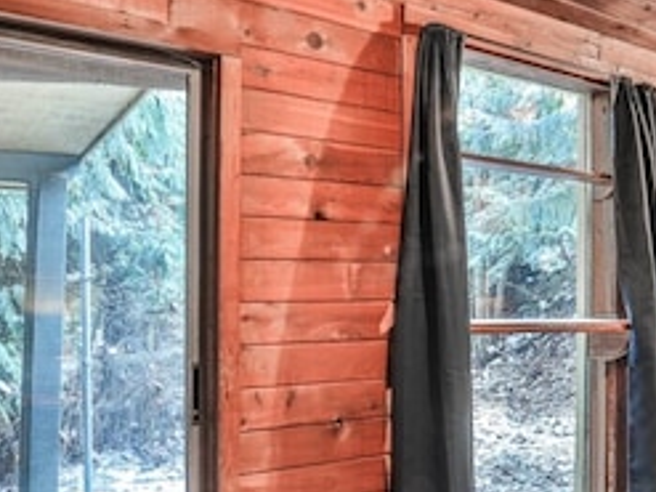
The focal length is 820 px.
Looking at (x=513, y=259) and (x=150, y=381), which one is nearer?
(x=150, y=381)

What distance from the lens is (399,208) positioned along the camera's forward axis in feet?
8.75

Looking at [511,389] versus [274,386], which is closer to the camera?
[274,386]

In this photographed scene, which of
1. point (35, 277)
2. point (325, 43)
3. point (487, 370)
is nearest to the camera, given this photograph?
point (35, 277)

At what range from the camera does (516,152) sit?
10.3 feet

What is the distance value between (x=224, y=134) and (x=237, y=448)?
0.88 m

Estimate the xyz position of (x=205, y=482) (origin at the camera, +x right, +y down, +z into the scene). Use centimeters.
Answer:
(-35, 67, 227)

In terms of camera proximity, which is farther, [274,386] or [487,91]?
[487,91]

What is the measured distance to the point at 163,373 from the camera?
2290 mm

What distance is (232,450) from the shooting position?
2251mm

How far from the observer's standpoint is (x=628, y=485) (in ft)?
10.8

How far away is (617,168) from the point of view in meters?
3.29

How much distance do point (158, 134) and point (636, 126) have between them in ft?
6.35

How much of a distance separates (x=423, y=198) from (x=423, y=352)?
49 cm

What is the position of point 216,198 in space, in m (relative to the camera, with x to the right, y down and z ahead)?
(-0.31, -0.13, 2.30)

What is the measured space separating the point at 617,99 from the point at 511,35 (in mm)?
580

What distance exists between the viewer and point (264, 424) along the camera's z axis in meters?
2.32

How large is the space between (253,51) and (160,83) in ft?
0.92

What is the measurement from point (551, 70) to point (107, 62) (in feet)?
5.65

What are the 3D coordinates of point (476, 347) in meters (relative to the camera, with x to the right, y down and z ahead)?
(0.55, 0.38, 3.02)

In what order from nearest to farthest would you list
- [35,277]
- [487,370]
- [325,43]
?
[35,277]
[325,43]
[487,370]

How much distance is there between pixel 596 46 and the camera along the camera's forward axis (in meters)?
3.34

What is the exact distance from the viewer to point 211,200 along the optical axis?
2.31 m
